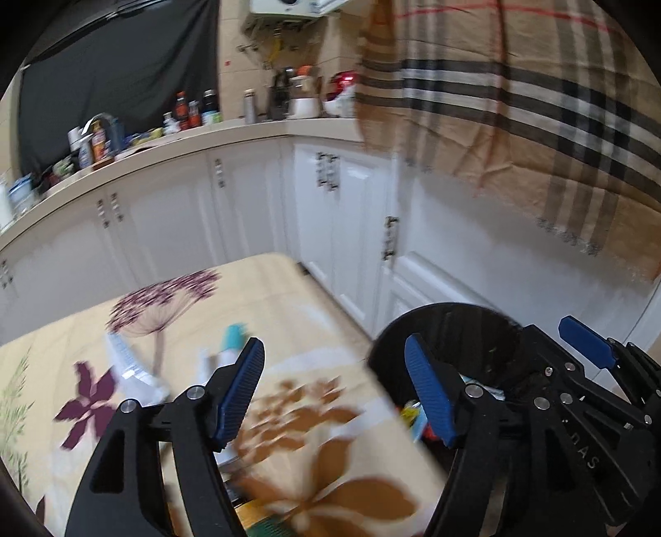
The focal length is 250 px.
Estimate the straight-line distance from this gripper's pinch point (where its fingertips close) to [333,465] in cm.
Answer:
8.9

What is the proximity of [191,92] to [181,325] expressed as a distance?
1.490 m

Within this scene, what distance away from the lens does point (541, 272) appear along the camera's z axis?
0.305 metres

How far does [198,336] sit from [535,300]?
1.593 ft

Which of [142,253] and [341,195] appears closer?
[341,195]

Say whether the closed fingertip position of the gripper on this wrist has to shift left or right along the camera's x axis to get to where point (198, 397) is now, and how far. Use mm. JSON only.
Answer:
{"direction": "left", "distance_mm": 45}

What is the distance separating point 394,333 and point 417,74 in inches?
16.95

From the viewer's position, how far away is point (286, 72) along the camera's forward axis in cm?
100.6

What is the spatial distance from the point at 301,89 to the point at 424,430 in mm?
1323

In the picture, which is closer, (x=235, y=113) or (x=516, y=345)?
(x=516, y=345)

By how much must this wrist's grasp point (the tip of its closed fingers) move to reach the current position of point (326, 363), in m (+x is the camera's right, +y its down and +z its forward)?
(-0.006, 0.036, 0.071)

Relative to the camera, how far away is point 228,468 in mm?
118

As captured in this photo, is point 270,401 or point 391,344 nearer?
point 270,401

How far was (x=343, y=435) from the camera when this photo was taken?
0.151 metres

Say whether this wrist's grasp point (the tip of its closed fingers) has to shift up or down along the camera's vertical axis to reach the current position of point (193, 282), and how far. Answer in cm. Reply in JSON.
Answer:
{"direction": "up", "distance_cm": 2.8}

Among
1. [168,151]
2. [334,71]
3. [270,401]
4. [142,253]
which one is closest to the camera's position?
[270,401]

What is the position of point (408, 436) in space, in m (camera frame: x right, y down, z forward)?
(0.053, 0.112, 0.147)

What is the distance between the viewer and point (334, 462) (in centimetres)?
13.5

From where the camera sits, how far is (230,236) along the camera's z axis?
1017 mm

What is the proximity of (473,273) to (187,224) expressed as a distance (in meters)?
0.990

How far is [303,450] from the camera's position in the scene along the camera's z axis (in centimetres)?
14.2

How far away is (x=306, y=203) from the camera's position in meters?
1.003

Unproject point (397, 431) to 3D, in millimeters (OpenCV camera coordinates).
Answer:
(45, 108, 151)

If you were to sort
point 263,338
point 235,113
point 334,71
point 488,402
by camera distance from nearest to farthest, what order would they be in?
point 488,402
point 263,338
point 334,71
point 235,113

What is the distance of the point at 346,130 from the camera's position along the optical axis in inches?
22.91

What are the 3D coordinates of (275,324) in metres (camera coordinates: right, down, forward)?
(-0.056, 0.045, 0.237)

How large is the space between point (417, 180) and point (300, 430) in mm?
496
